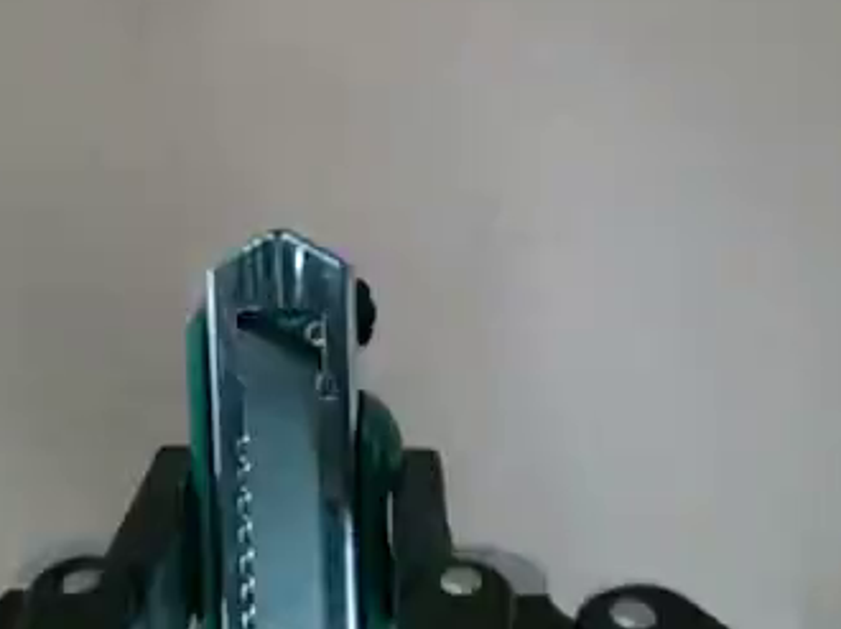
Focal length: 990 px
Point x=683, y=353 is 0 millimetres above the table.
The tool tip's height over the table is 301 millimetres.
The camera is 427 millimetres above the table.
